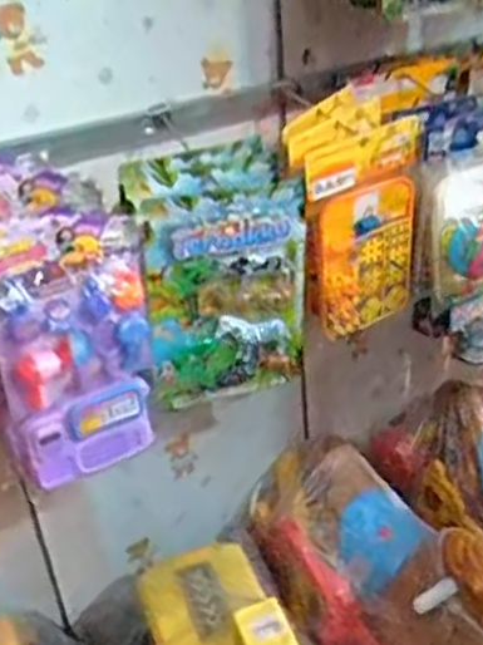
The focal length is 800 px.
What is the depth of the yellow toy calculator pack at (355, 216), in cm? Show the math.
Endpoints: (363, 134), (362, 331)
Actual span ≈ 32.1 cm
Span in pixels = √((363 - 362)² + (331 - 134)²) = 197 px
Distance = focal length · actual span / span in pixels = 800 · 32.1 / 197 = 130.4 cm
